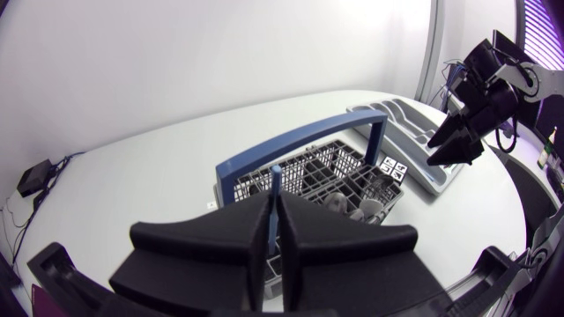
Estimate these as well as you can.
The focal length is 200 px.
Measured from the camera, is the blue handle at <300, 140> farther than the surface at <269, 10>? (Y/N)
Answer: N
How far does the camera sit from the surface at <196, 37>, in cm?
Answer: 50.8 cm
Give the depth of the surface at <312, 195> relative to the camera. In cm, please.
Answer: 23.3 cm
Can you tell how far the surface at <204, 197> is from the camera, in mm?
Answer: 378 mm
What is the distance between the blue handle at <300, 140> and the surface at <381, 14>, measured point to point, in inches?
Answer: 36.6 in
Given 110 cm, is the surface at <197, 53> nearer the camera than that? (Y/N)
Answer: Y
